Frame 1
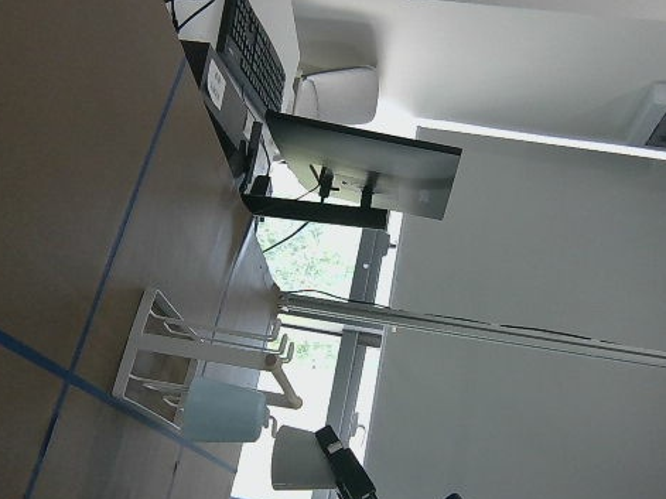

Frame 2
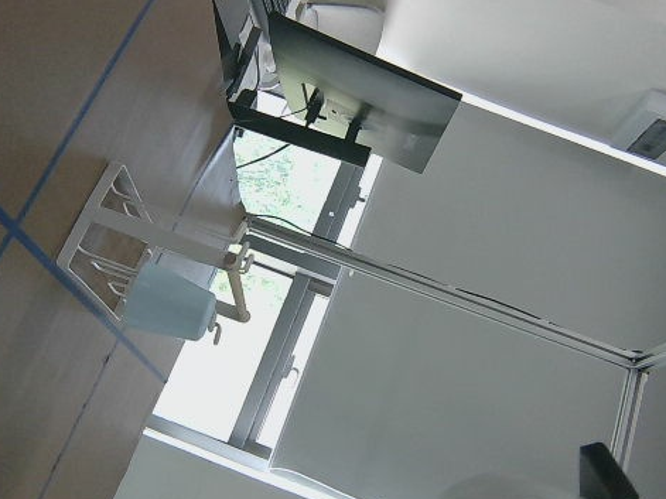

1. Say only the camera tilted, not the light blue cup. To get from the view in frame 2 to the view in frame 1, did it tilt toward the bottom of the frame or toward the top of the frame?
Toward the top of the frame
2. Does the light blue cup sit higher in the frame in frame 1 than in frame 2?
No
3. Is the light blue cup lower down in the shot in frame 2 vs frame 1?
No
